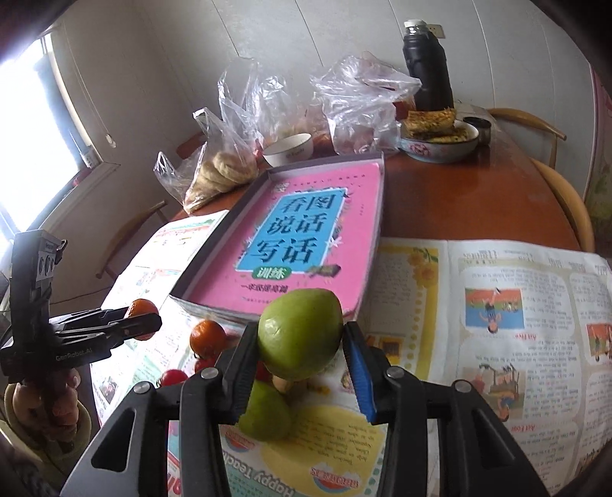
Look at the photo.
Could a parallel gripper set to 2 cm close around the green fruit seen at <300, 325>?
No.
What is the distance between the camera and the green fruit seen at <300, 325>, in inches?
3.9 in.
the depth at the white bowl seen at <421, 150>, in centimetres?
32.0 cm.
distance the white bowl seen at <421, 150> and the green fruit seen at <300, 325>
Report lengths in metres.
0.367 m.
